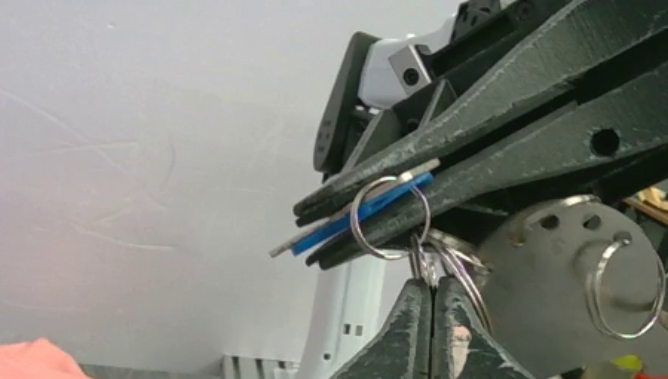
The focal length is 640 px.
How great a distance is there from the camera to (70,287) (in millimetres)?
779

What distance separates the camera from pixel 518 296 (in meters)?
0.143

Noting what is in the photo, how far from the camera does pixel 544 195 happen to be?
0.176 metres

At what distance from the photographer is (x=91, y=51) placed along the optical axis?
71.3 centimetres

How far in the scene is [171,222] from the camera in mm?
780

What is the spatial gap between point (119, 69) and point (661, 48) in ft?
2.111

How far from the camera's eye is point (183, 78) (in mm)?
737

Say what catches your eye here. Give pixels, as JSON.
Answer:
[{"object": "blue key", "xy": [324, 235]}]

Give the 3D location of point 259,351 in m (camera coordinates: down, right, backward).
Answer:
(0.210, -0.094, -0.849)

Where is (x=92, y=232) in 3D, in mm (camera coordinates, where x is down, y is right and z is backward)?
(49, -264, -766)

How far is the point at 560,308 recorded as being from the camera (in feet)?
0.463

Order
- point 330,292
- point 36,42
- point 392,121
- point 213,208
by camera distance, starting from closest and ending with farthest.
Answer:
point 392,121 → point 330,292 → point 36,42 → point 213,208

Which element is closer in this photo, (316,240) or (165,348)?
(316,240)

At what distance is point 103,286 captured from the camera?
2.578 feet

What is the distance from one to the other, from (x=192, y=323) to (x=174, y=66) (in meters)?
0.309

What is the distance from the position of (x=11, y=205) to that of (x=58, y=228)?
50 millimetres

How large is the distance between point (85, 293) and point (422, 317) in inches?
29.10

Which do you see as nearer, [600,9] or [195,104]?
[600,9]
